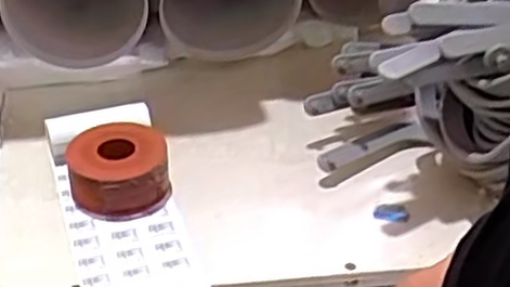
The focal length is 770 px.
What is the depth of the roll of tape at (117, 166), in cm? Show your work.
Edge pixels: (64, 162), (169, 162)
Physical size ~ 10.6 cm
Size in pixels = 169 - 64 = 105 px
Distance = focal length * physical size / size in pixels = 770 * 10.6 / 105 = 77.7 cm
